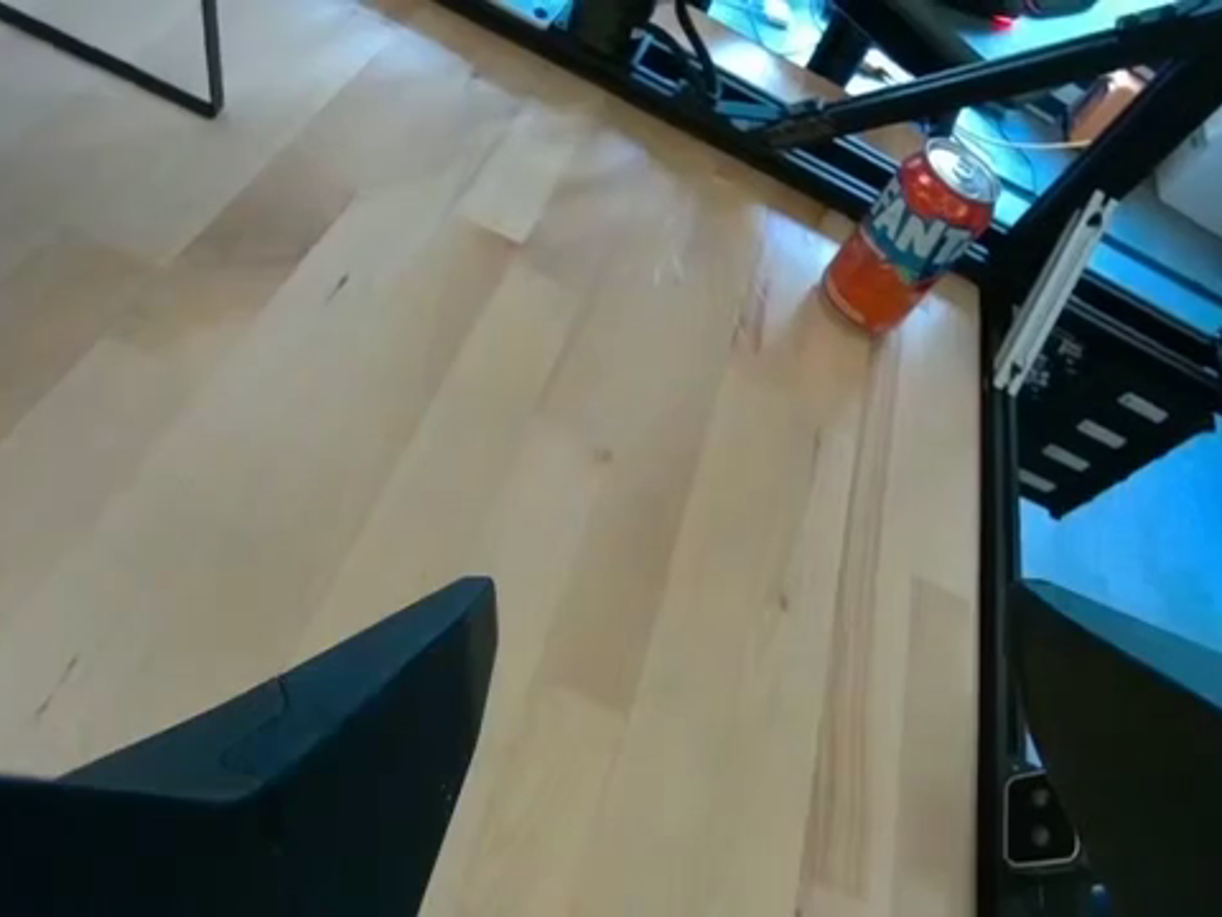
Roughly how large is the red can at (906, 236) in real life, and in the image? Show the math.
True span ≈ 12.5 cm
Endpoints: (840, 311), (978, 158)
Apparent span = √((978 − 840)² + (311 − 158)²) = 206 px
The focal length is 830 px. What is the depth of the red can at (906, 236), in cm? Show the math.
Distance = focal length × true span ÷ apparent span = 830 × 12.5 ÷ 206 = 50.4 cm
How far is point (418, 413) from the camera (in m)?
0.408
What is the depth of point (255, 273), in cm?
41.3
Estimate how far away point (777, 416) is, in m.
0.502
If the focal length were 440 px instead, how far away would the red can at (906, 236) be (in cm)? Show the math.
Distance = focal length × true span ÷ apparent span = 440 × 12.5 ÷ 206 = 26.7 cm
